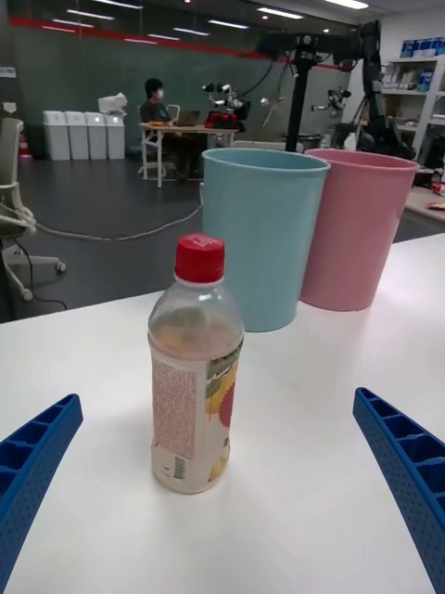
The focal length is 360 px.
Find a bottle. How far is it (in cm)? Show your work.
Pixel: (195, 339)
Edges: (152, 363), (237, 363)
Size in pixels = 237 - 152 = 85 px
Actual size ≈ 5.9 cm
Distance from the camera = focal length * actual size / size in pixels = 360 * 5.9 / 85 = 25.0 cm
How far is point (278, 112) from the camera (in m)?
7.23
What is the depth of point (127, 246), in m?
2.96
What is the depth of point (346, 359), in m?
0.47
